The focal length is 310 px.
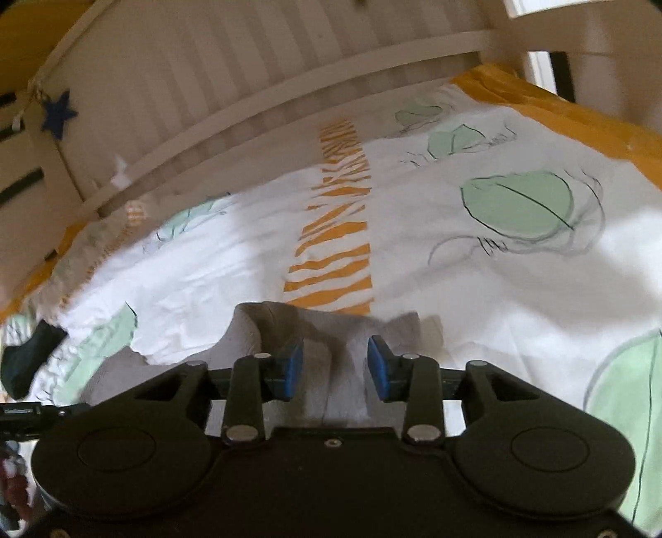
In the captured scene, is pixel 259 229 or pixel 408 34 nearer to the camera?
pixel 259 229

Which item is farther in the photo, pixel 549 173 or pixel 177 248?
pixel 177 248

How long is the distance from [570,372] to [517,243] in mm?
131

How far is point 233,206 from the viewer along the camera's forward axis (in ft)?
1.929

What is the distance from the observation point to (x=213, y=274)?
1.396 feet

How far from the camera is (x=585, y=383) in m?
0.118

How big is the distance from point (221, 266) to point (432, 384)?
404 mm

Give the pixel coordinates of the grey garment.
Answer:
(269, 327)

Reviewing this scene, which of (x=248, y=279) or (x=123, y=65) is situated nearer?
(x=248, y=279)

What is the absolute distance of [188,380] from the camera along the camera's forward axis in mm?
79

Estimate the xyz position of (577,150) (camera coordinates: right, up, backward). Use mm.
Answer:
(300, 152, -271)

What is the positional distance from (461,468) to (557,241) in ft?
0.802

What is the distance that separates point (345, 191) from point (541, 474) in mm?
446

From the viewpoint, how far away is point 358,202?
39.1 cm

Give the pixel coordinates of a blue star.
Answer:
[60, 114]

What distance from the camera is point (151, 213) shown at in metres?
0.953

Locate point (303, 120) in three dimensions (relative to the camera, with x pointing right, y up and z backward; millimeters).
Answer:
(-98, 466, -857)

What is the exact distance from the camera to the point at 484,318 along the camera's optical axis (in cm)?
18.6

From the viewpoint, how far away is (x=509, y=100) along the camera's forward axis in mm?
519

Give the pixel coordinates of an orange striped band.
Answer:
[335,257]
